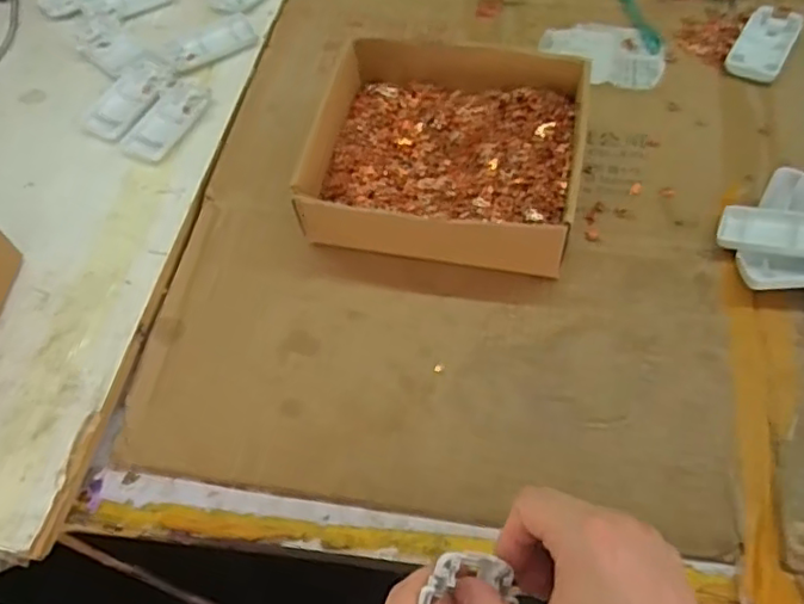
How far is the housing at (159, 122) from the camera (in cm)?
66.3
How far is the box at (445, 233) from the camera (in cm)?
57.9
